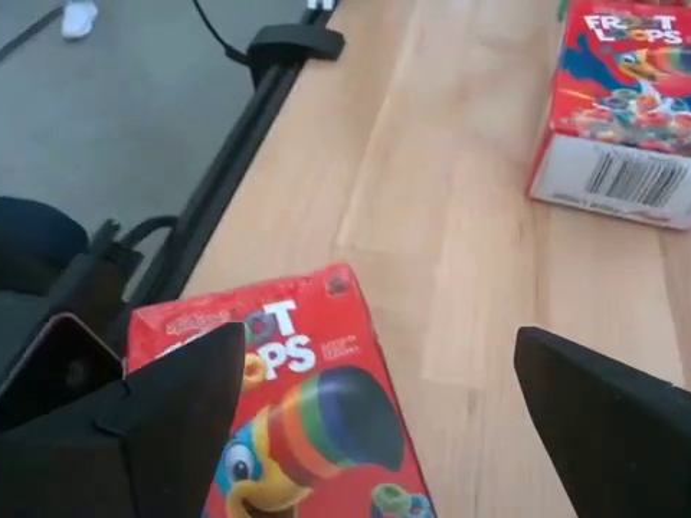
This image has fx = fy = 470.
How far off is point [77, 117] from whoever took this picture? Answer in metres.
1.602 m
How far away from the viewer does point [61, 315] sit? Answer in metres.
0.132 m
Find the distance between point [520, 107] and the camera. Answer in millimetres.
264 mm
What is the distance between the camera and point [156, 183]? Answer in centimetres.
138.5 cm
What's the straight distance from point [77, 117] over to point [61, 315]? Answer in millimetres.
1771 mm
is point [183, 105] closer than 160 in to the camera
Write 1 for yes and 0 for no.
1
